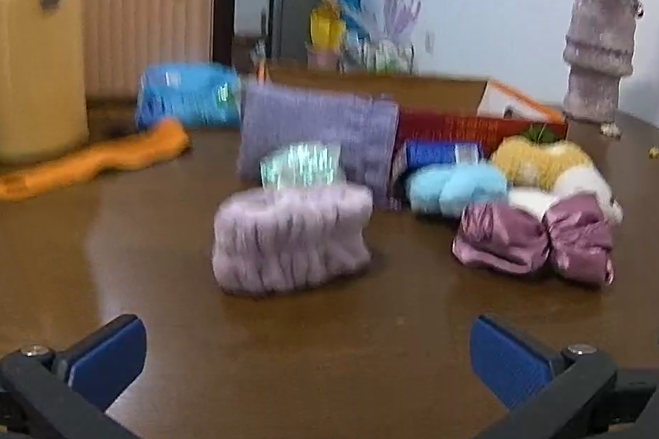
- Of the blue plush and the lilac headband, which is a longer way from the camera?
= blue plush
- Measure the straight-line distance from the blue plush at pixel (457,188) to the purple pouch at pixel (316,136). I need it in millimetres. Just the number.
= 124
- How far off is the purple pouch from whoever took this picture in millimetres? Just the number.
= 441
- The red box vs the satin bow, which is nearer the lens?
= satin bow
